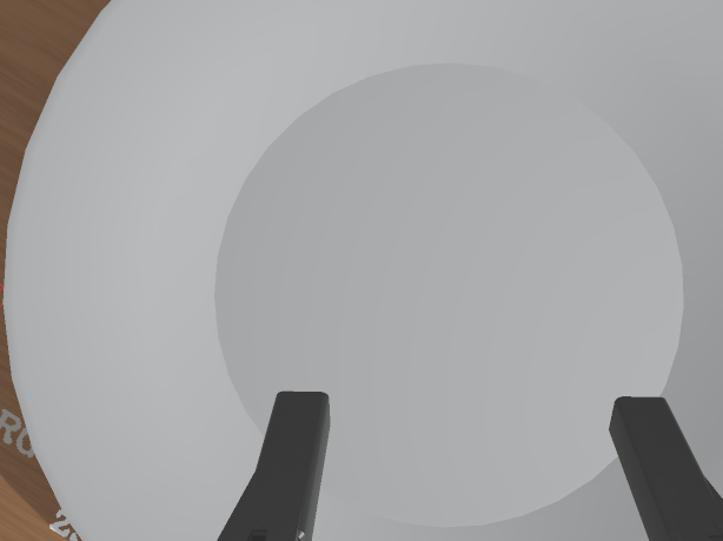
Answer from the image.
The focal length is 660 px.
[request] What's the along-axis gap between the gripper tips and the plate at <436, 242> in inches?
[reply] 4 inches
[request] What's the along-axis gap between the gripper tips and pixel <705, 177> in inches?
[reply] 4 inches
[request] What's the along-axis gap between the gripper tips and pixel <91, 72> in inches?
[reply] 4 inches
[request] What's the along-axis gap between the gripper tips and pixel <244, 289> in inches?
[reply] 4 inches
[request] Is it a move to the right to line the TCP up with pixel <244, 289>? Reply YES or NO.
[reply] NO
